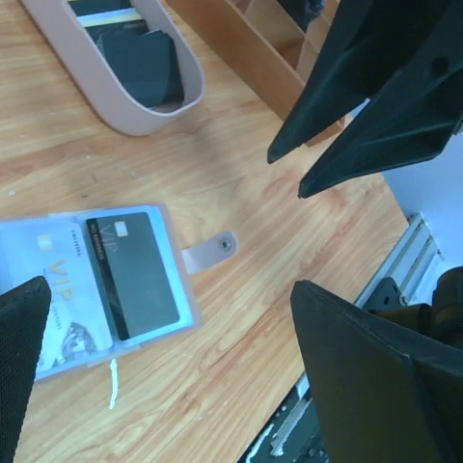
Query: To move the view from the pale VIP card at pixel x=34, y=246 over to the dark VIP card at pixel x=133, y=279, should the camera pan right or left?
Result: right
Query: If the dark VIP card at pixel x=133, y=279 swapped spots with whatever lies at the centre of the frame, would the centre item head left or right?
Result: left
